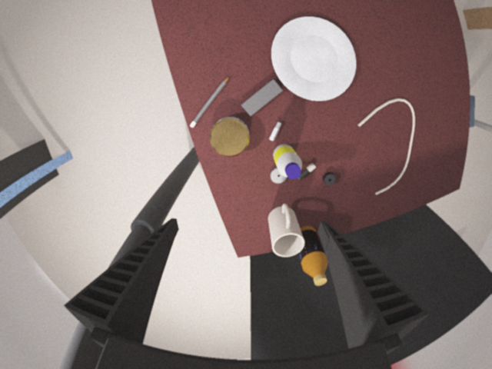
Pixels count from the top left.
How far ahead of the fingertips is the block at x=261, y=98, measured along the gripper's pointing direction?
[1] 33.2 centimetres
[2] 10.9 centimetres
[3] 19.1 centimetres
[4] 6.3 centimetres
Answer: 1
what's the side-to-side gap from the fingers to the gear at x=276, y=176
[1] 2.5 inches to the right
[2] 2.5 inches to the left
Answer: 1
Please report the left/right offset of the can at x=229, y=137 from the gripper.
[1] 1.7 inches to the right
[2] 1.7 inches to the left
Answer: 2
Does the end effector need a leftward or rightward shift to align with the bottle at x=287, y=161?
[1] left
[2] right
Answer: 2
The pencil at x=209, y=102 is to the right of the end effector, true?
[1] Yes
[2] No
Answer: 2
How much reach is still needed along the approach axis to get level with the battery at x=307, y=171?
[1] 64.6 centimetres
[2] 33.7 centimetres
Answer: 2
